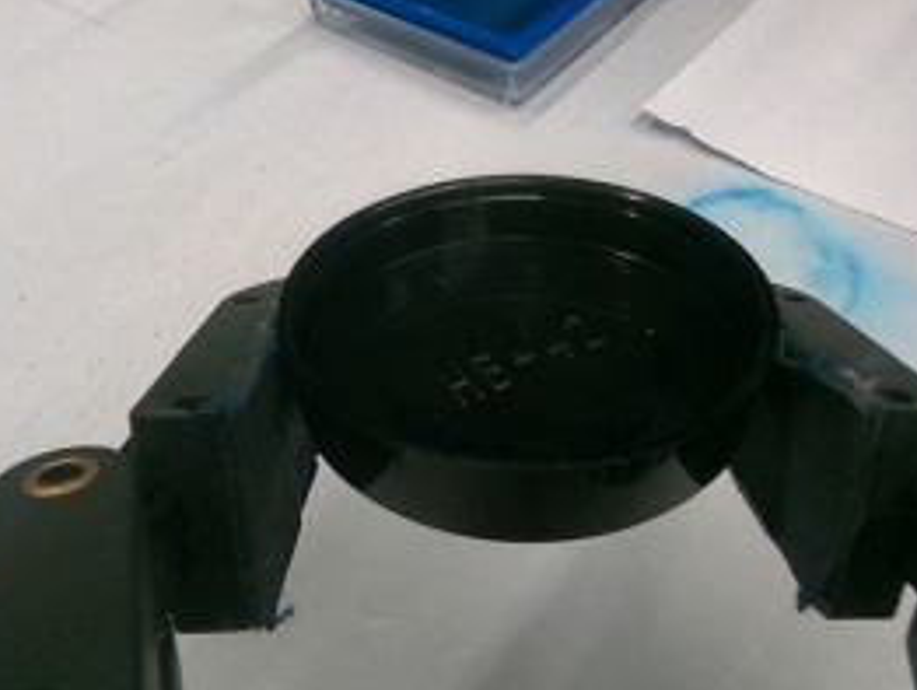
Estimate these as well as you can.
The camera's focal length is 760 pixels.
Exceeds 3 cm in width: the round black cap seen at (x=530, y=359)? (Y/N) Y
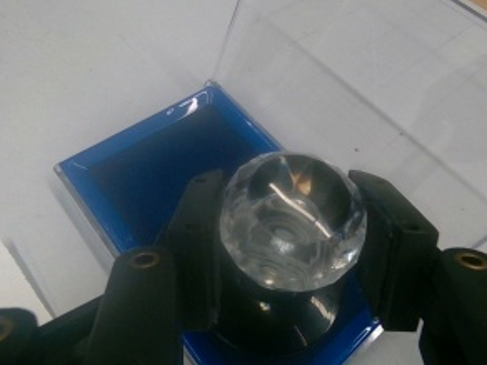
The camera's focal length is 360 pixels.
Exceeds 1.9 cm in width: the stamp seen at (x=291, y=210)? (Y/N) Y
